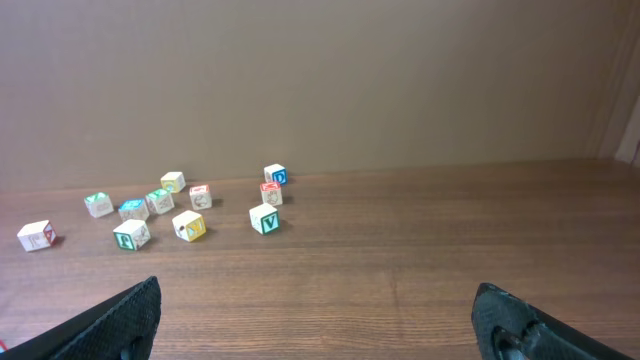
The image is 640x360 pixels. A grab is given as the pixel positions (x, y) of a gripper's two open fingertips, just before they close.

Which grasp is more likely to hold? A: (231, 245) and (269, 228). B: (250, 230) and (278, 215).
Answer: B

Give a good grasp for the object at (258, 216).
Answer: [[242, 232], [286, 214]]

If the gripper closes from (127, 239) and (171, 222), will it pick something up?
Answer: No

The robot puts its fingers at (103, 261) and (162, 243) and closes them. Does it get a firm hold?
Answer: No

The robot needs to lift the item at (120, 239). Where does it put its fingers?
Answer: [[110, 248], [156, 230]]

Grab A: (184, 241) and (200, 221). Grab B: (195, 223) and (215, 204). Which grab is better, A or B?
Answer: A

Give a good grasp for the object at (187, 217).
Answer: [[169, 245], [207, 216]]

